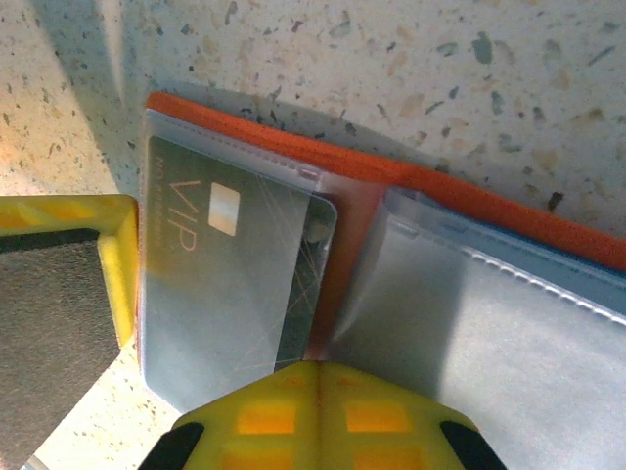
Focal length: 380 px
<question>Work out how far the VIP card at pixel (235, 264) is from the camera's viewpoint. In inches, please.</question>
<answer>3.7 in.</answer>
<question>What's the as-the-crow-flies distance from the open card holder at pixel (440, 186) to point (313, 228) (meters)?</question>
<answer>0.027 m.</answer>
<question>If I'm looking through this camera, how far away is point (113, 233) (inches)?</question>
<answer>3.3 in.</answer>
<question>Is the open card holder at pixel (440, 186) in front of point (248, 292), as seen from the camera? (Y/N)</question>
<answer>Y.</answer>
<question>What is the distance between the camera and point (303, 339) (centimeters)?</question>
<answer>9.2 cm.</answer>
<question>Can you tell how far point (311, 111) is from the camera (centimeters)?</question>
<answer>8.3 cm.</answer>
